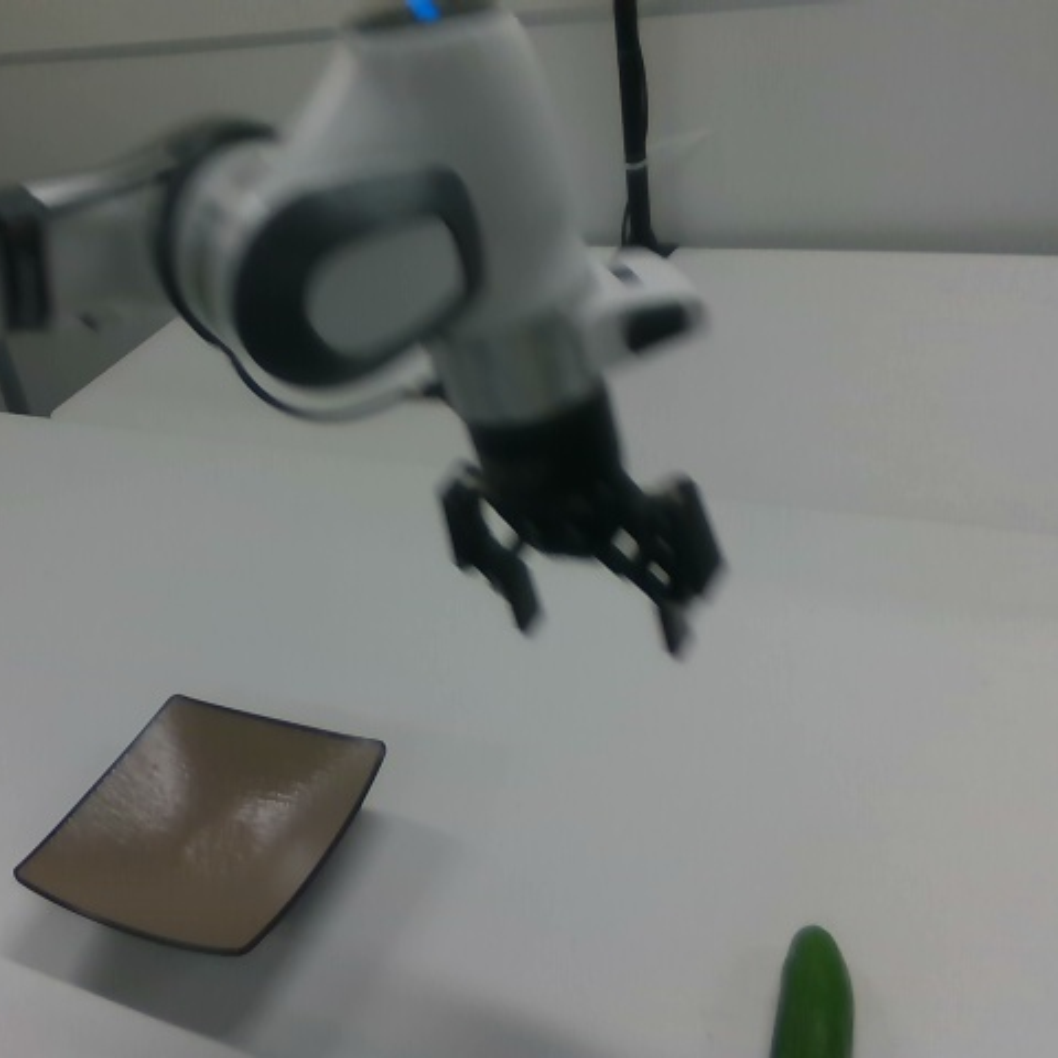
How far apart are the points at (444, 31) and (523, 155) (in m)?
0.06
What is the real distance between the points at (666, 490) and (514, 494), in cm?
7.5
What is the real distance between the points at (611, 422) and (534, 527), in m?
0.07
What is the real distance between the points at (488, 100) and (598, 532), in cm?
23.2
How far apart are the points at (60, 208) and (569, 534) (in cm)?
29.5
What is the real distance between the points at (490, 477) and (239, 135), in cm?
20.4
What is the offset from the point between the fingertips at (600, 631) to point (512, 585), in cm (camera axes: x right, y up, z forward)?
-4.9, 2.6, 0.3
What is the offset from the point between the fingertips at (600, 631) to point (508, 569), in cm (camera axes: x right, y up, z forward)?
-5.3, 3.5, -0.9
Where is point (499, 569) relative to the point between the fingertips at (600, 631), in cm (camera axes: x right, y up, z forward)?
-5.7, 3.5, -0.6
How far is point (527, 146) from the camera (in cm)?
56.4
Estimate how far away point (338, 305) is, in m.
0.54
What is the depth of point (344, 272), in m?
0.54
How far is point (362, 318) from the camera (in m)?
0.55
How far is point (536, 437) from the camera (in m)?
0.64
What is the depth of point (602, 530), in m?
0.68
